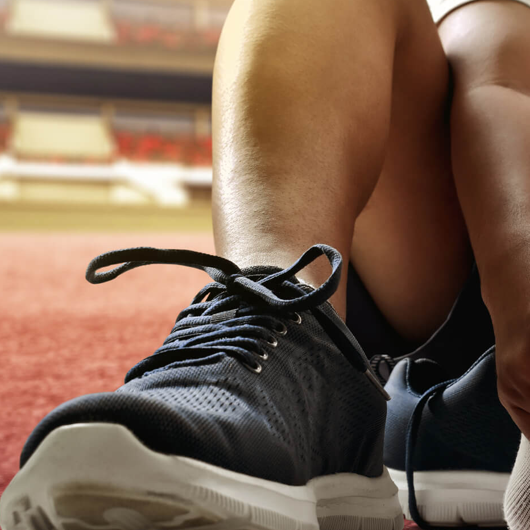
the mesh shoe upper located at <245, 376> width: 4.7 inches
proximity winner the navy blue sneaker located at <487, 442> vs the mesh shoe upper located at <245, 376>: the mesh shoe upper
